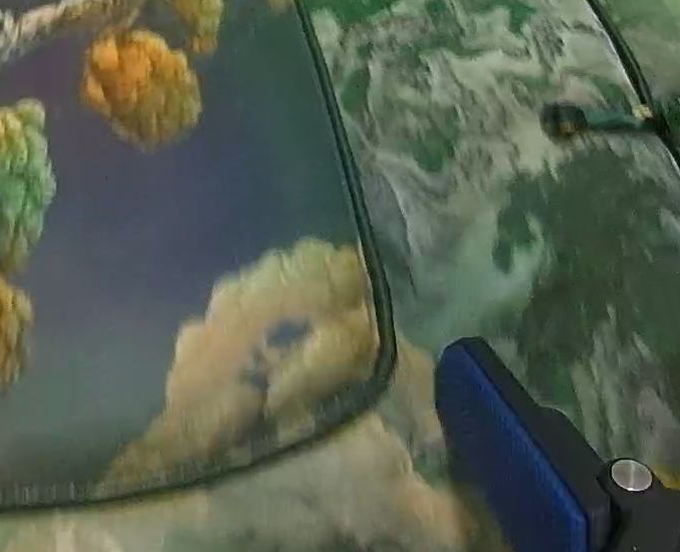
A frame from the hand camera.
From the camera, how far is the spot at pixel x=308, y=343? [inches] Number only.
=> 4.1
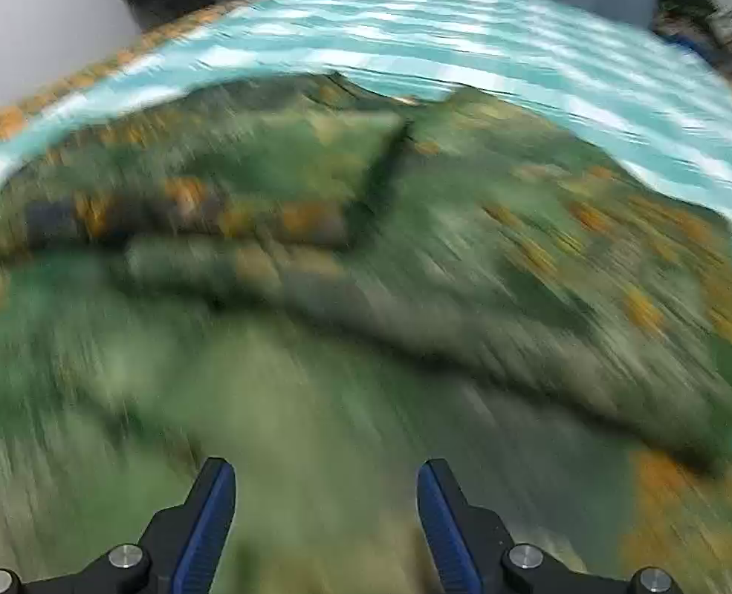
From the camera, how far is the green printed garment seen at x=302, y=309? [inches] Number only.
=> 7.9
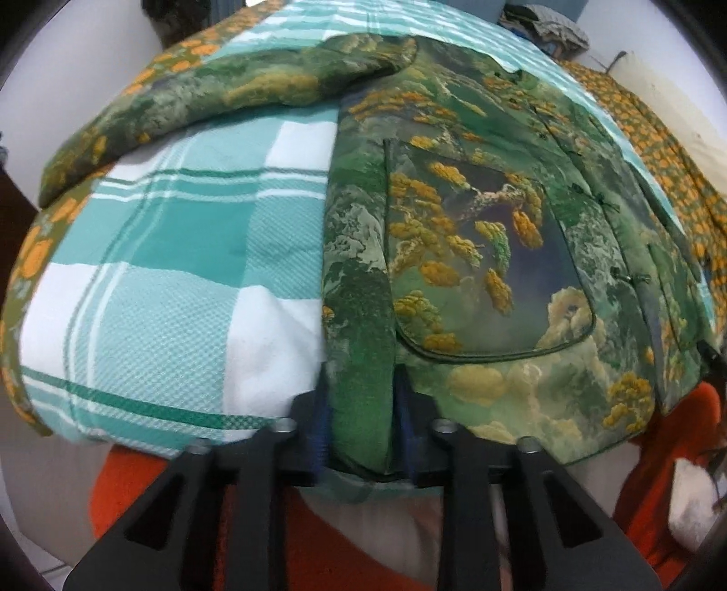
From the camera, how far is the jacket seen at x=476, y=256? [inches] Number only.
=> 5.5
